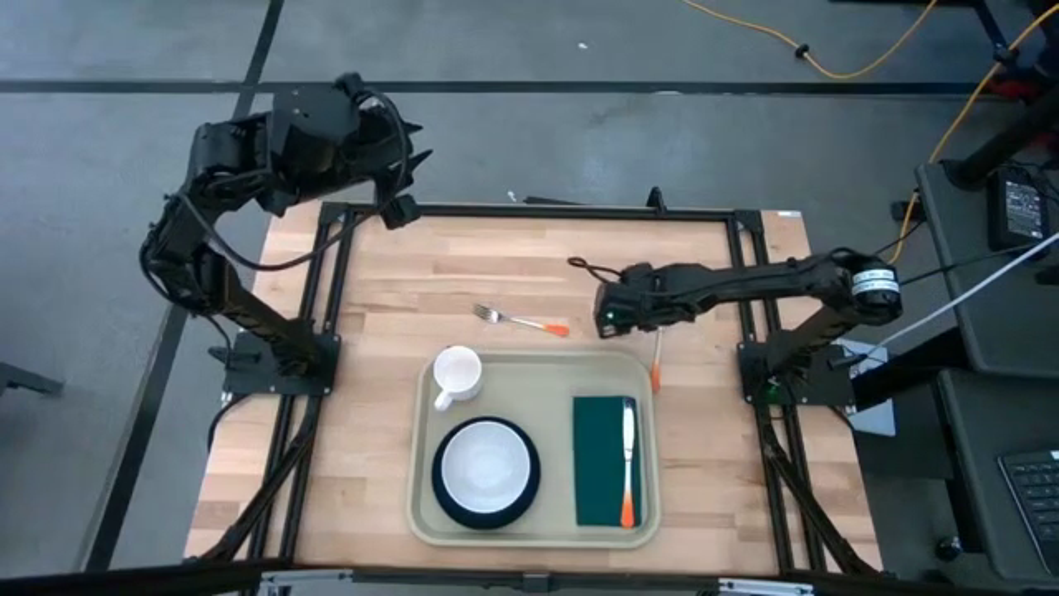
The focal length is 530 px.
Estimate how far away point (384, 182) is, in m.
0.63
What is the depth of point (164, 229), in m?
0.58
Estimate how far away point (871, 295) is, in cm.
67.5
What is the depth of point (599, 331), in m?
0.92
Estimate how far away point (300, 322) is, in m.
0.92
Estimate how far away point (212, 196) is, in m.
0.51
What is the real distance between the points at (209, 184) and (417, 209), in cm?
21.5
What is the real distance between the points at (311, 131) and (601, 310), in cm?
49.2
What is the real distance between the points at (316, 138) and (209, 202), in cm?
14.1
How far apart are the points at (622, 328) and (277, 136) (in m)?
0.63
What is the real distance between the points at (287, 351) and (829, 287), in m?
0.83
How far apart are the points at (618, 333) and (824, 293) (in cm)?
34.0
